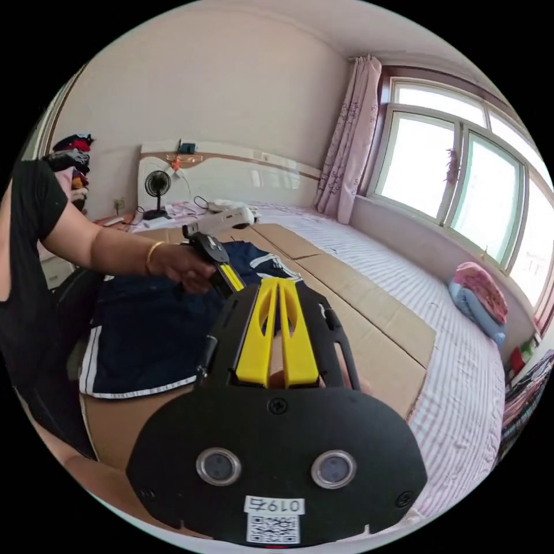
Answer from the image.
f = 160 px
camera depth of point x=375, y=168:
2.36 meters.
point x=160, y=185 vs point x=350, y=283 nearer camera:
Point x=350, y=283.
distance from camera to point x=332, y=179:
2.61 meters.
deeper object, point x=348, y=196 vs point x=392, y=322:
Point x=348, y=196.
